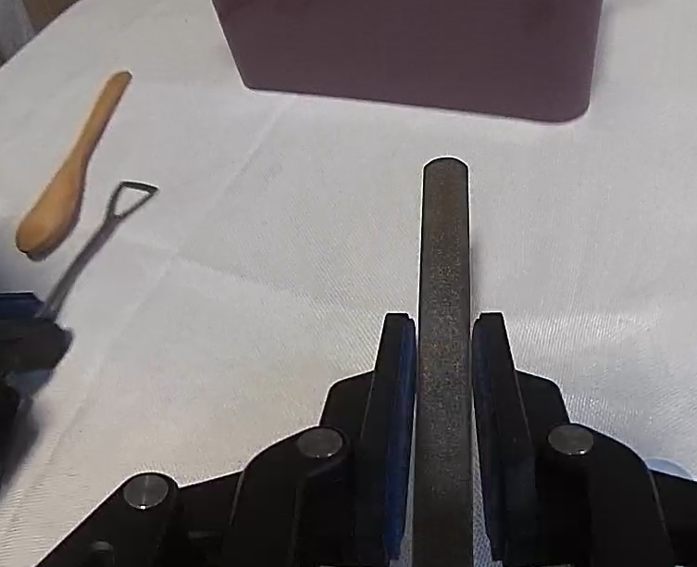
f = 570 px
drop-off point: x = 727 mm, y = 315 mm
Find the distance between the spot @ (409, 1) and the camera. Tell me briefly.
Measured from the camera, the spot @ (409, 1) is 0.200 m away.

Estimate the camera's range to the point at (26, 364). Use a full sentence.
The distance from the camera to the point at (26, 364) is 0.186 m.

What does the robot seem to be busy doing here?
It seems to be picking up or moving utensil-like items on a table, perhaps to put them in the purple container.

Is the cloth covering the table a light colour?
Yes, it's whitish.

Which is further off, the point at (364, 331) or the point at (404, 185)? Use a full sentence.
For the point at (364, 331) versus the point at (404, 185), the deeper object is the point at (404, 185).

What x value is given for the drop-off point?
The drop-off point's x value is 727 mm.

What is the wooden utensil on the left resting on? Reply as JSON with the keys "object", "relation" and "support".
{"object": "wooden utensil", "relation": "on", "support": "white tablecloth"}

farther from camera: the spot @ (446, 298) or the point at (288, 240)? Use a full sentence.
Between the spot @ (446, 298) and the point at (288, 240), the greater distance from the camera belongs to the point at (288, 240).

